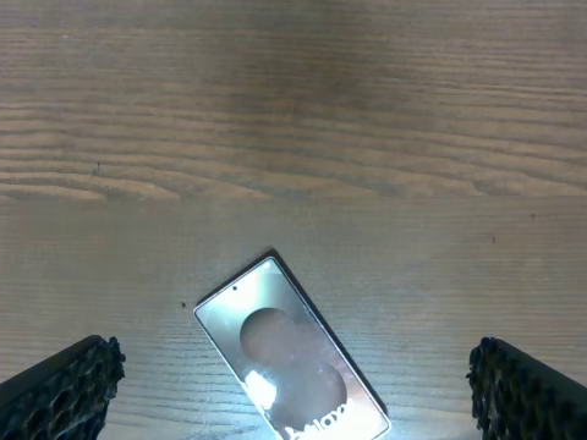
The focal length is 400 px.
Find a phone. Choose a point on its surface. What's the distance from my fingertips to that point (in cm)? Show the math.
Where the fingertips would meet: pixel (292, 360), depth ≈ 9.5 cm
Phone: pixel (308, 391), depth ≈ 30.5 cm
Ahead = object depth - fingertip depth = 30.5 - 9.5 = 21.0 cm
Right of the fingertips ≈ 1.0 cm
Down from the fingertips ≈ 9.8 cm
Distance = √(ahead² + right² + down²) = √(21.0² + 1.0² + 9.8²) = 23.2 cm
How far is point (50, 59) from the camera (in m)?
0.322
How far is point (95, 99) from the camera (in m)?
0.321
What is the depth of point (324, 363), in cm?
30.5
